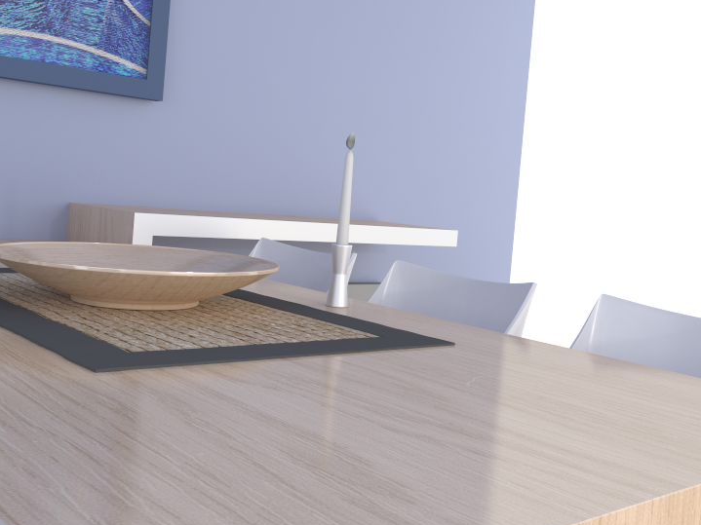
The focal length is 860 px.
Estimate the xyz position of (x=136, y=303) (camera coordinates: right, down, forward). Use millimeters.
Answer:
(-349, 66, 1439)

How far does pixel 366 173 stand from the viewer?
3.52 m

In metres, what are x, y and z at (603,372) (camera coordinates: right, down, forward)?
(0.36, 0.16, 1.24)

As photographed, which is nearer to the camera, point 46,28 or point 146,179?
point 46,28

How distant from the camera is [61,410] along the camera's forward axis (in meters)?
0.83

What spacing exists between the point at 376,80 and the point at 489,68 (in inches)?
27.3

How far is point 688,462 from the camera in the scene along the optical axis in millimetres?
812

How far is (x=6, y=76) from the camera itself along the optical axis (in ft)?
8.29

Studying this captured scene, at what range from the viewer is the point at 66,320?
4.27 feet

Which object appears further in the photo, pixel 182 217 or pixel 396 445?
pixel 182 217

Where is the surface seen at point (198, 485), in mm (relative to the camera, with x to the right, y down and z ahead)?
(-112, 165, 654)

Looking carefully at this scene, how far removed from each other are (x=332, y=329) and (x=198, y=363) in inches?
14.8

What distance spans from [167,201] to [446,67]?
1.44 meters

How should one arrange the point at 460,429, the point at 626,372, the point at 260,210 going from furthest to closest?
the point at 260,210
the point at 626,372
the point at 460,429

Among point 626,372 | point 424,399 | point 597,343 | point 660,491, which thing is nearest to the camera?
point 660,491

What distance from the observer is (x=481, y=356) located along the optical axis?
129 cm

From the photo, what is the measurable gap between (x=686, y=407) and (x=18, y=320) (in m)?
0.92

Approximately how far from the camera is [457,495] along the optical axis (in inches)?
26.5

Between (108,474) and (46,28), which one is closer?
(108,474)

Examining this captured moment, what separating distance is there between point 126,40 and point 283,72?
25.8 inches

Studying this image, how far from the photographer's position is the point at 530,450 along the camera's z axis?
81 centimetres

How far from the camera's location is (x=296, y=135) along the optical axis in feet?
10.8

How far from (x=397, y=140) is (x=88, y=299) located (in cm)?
231
